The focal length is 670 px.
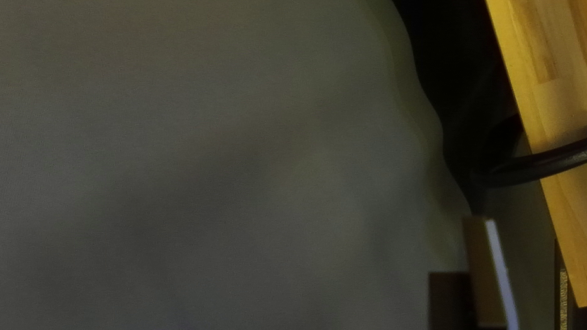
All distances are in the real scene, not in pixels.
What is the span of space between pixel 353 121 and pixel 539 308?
0.783ft

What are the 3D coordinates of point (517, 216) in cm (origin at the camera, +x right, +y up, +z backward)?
(18.8, -4.2, -54.7)

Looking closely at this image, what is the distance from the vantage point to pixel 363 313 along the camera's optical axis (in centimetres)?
43.1

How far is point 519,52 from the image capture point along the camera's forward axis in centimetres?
50.9

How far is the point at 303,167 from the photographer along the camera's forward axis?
429 mm

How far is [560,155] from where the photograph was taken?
1.563ft

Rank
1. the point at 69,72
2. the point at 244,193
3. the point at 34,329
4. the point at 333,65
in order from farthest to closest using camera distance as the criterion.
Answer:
the point at 333,65 > the point at 244,193 > the point at 69,72 > the point at 34,329

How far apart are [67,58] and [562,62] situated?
1.149ft

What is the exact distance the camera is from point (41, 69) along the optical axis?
1.007 ft

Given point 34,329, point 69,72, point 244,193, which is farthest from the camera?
point 244,193

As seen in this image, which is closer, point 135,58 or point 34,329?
point 34,329

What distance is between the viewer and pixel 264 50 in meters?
0.43

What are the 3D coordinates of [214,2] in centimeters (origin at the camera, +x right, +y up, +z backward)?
(-4.3, 9.1, -41.0)

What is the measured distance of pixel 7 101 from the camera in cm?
29.0

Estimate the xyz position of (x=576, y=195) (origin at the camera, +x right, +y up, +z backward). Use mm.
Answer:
(230, -23, -522)

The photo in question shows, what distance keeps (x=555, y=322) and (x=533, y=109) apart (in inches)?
7.52

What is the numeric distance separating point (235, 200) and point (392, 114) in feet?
0.68

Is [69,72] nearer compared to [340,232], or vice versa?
[69,72]

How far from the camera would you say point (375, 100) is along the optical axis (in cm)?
52.3

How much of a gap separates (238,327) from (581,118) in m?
0.32

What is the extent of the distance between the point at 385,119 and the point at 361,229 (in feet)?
0.35

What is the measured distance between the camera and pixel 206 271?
34.0 centimetres

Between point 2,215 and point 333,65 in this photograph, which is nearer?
point 2,215
